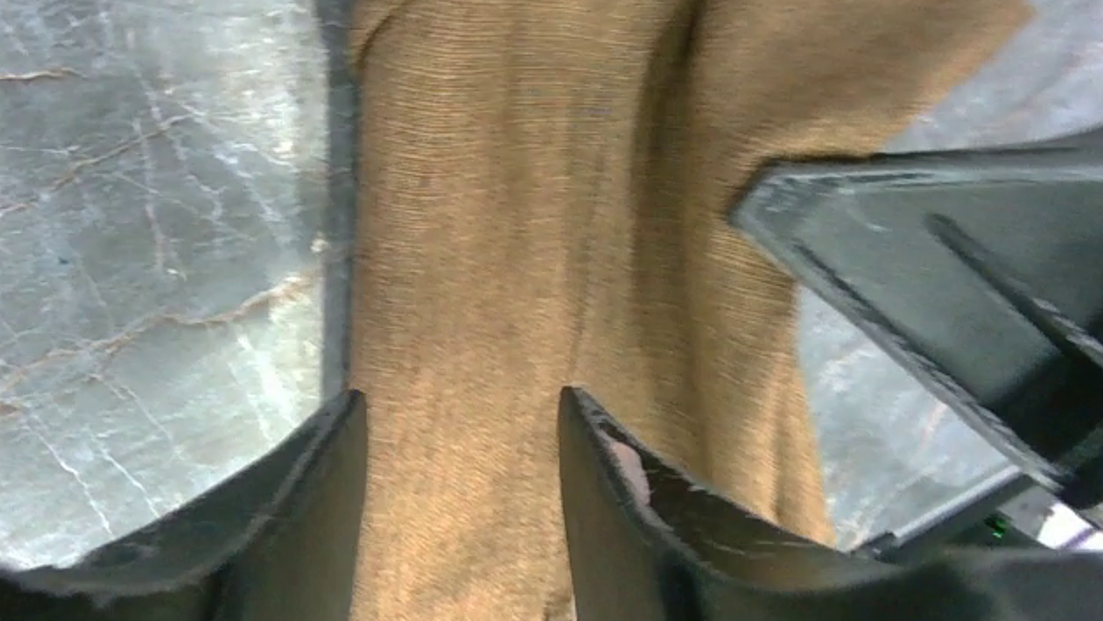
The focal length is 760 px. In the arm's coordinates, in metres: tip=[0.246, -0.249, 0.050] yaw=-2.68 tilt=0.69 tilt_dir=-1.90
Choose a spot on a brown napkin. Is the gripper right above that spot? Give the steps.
Brown napkin: at (625, 39)
Spot straight below the gripper: (384, 340)
Offset right in the picture ≈ 0.067 m
Offset up in the picture ≈ 0.064 m
Picture right, in the arm's axes = (cos(yaw), sin(yaw)) = (cos(-2.68), sin(-2.68)) = (-0.895, -0.445)
Picture up, in the arm's axes = (-sin(yaw), cos(yaw)) = (0.445, -0.895)
Move = offset right × picture right + offset up × picture up = 0.067 × (-0.895, -0.445) + 0.064 × (0.445, -0.895) = (-0.031, -0.087) m
New position = tip + move = (0.246, -0.249) + (-0.031, -0.087) = (0.215, -0.336) m
Distance to move = √((-0.031)² + (-0.087)²) = 0.092 m
Lined up (within 0.02 m)? 0.092 ≥ 0.02, so no
